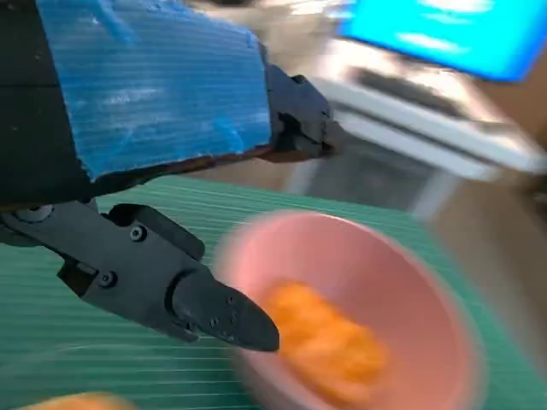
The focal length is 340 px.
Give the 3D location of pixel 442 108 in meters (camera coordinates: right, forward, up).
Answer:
(0.566, 1.110, 0.331)

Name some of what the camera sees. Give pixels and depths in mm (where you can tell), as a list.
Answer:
- bread (329, 347)
- bowl (393, 274): 334 mm

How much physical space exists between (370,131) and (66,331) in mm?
992

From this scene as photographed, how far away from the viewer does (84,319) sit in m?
0.27

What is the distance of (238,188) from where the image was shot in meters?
0.48

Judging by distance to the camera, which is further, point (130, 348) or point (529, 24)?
point (529, 24)

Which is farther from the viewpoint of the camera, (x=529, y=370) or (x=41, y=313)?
(x=529, y=370)

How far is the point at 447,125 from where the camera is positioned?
3.345 feet

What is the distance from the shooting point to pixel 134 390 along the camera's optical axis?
0.24 m

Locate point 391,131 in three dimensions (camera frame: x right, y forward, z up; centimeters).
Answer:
(37.6, 105.3, 23.7)

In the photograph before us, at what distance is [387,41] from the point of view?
1.10 metres

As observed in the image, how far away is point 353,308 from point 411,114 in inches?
34.06

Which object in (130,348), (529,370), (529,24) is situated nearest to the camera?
(130,348)

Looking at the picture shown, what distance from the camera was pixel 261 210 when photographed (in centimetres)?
45.9

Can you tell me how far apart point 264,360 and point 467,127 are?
3.618ft

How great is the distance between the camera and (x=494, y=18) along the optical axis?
1.00m

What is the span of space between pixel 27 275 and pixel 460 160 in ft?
3.78

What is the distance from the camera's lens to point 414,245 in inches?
19.77
